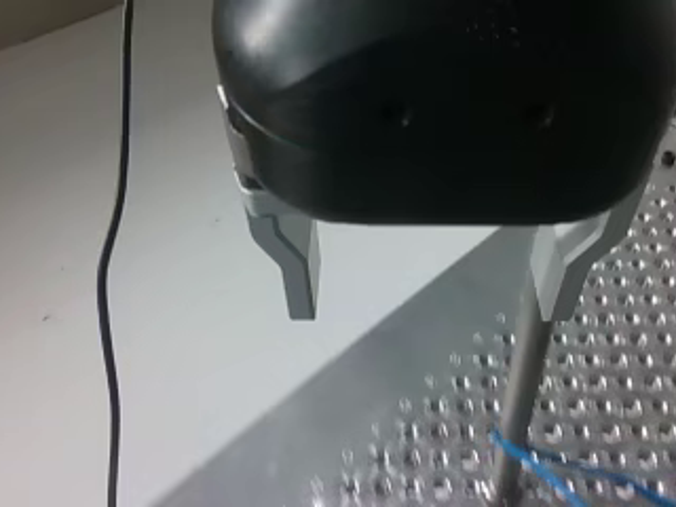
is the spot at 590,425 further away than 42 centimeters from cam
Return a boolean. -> false
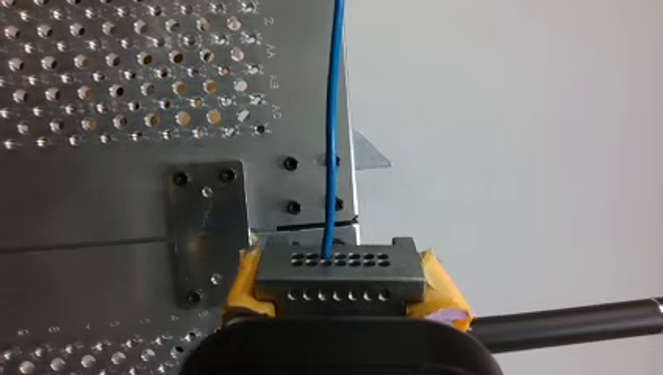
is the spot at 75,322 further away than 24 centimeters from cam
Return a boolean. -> true
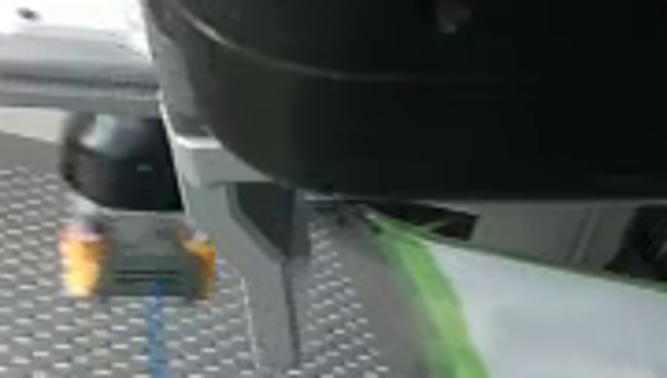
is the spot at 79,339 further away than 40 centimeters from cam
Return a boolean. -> true
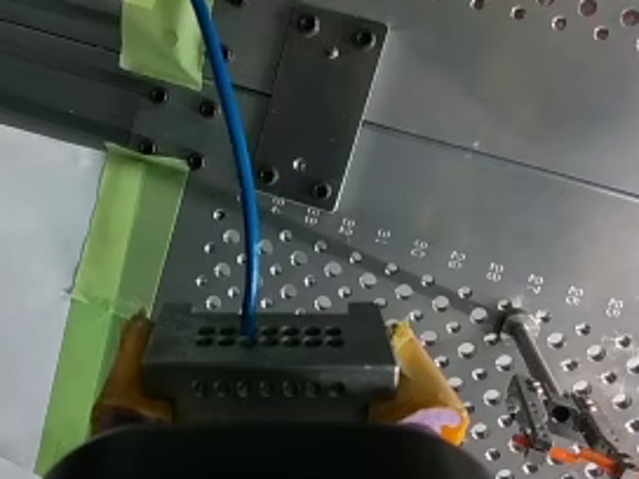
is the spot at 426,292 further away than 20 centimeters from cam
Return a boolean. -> true
